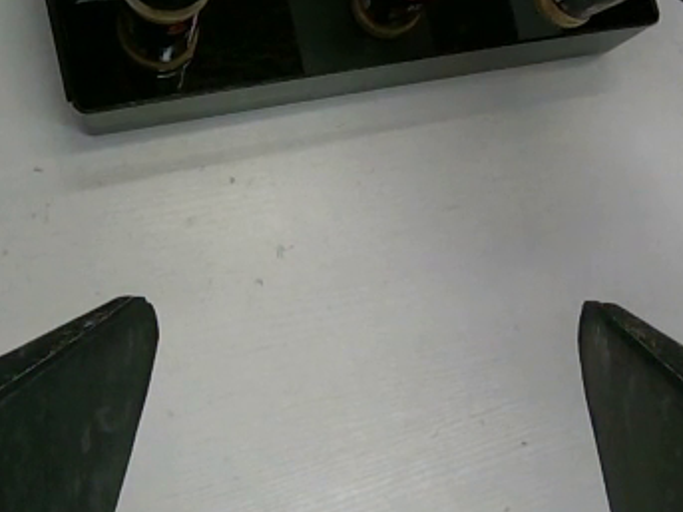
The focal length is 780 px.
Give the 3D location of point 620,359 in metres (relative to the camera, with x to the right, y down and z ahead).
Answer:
(0.044, 0.016, 0.121)

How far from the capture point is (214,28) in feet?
1.37

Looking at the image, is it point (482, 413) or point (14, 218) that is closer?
point (14, 218)

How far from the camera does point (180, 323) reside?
403 millimetres

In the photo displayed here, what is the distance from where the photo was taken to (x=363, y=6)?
0.42 metres

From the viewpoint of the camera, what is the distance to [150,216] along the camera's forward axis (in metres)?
0.40

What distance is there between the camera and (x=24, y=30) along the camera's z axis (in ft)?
1.30

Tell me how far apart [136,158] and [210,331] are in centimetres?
9.6

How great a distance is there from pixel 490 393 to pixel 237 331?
0.15m

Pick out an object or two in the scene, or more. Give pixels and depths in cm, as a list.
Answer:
- counter [367, 202]: 43.3 cm

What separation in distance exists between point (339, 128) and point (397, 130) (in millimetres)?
34

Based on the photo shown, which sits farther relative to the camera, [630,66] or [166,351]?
[630,66]

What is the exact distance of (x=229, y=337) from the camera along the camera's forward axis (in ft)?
1.34

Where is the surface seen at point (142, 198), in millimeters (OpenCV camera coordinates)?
(-101, -30, 404)

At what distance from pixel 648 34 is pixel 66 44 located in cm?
35.3

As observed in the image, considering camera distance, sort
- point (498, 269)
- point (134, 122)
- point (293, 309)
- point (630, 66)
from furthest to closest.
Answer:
point (630, 66)
point (498, 269)
point (293, 309)
point (134, 122)

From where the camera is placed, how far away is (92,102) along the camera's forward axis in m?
0.40

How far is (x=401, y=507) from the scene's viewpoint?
0.42 meters
